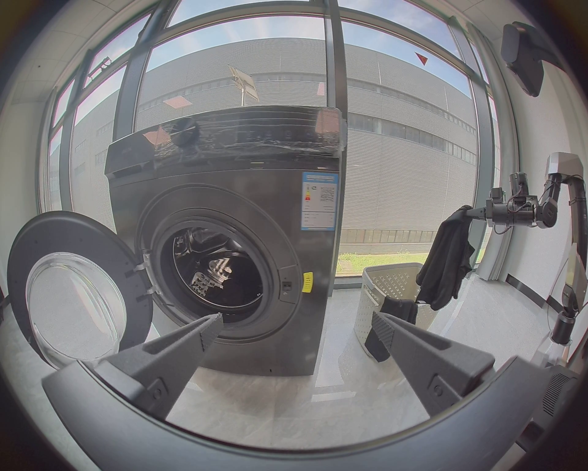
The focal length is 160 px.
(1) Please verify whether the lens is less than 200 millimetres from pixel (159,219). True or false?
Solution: false
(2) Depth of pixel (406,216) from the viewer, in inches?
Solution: About 39.2 inches from the camera.
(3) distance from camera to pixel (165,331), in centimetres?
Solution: Pixel (165,331) sits about 41.7 centimetres away.
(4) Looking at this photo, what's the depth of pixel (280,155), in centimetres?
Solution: Maybe 26.1 centimetres.
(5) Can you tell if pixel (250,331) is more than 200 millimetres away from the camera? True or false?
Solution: true
